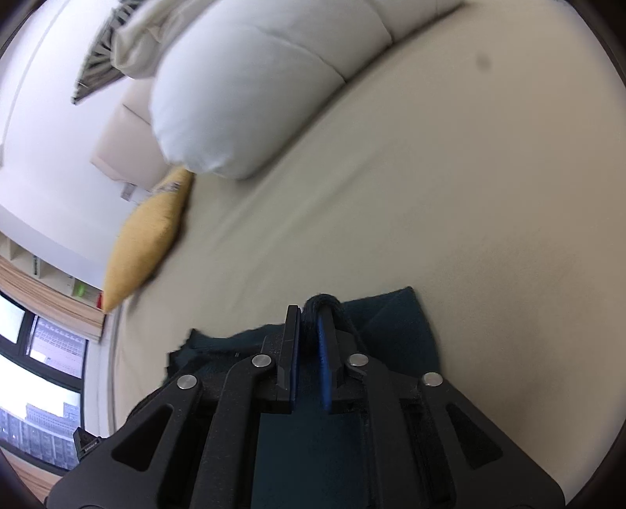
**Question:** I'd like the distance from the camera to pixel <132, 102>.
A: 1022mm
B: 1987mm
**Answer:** A

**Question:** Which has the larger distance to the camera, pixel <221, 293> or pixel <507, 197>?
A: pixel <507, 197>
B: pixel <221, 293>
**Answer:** B

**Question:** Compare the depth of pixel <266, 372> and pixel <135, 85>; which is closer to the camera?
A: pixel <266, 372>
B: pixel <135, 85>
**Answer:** A

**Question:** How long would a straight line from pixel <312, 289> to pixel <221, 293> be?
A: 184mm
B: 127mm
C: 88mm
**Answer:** B

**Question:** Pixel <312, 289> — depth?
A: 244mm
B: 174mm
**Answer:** B

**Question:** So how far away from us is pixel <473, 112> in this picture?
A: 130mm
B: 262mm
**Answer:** A

